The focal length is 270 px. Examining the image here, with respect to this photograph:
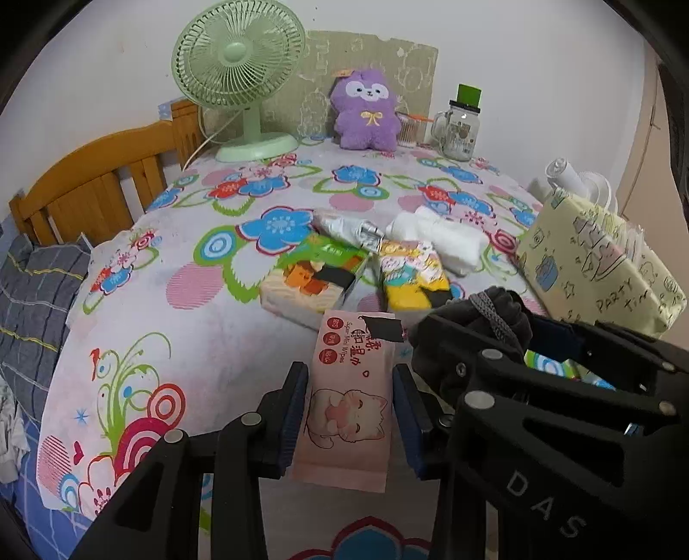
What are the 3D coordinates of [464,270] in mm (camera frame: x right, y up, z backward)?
(100, 26, -211)

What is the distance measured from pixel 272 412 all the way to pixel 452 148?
60.7 centimetres

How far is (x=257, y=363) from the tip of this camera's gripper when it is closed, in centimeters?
6.1

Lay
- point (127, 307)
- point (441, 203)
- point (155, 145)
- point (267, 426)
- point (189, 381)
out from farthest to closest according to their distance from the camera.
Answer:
point (155, 145) > point (441, 203) > point (127, 307) > point (189, 381) > point (267, 426)

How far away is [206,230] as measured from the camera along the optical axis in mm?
250

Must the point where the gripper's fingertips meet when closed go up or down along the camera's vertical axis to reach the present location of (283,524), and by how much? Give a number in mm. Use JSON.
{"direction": "down", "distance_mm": 75}

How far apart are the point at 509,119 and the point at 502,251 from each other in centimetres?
62.7

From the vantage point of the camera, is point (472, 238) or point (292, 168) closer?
point (472, 238)

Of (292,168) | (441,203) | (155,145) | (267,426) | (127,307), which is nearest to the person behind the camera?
(267,426)

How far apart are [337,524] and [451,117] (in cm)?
65.4

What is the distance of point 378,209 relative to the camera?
295 mm

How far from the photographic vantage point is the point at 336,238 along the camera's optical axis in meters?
0.197

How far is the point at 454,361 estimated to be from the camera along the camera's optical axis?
9.0 cm

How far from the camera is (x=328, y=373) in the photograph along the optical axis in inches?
4.64

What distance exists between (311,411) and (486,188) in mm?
463

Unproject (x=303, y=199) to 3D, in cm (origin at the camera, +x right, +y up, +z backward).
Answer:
(-5.3, 12.3, -30.2)

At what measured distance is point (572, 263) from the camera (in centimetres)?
16.0

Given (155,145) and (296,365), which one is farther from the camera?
(155,145)

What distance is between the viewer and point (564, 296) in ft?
0.565

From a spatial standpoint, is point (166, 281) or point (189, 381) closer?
point (189, 381)

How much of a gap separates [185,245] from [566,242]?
1.183 ft

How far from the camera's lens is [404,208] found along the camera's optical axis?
0.986 feet

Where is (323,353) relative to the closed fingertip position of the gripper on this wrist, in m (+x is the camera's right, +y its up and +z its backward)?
(-0.011, 0.010, 0.005)

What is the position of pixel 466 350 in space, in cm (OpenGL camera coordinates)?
(4.4, -1.8, -8.9)

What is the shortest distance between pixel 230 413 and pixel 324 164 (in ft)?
1.288

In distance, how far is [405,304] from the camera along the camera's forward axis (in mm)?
165

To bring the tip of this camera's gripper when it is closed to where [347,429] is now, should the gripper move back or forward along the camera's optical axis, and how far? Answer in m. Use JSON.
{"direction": "back", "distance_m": 0.030}
